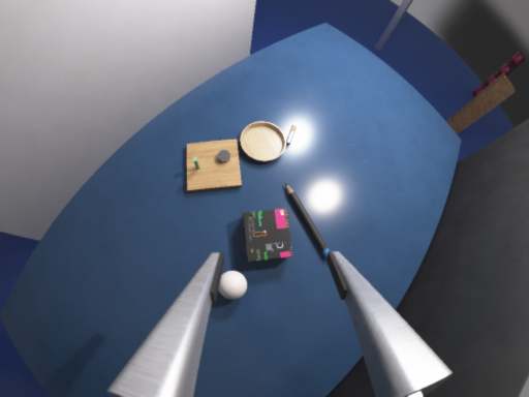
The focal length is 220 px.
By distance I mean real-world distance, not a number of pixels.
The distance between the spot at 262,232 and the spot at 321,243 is 102 mm.
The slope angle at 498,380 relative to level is 90 deg.
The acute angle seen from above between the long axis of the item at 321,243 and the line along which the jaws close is 60 deg.
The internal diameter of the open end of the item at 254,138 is 78 mm.
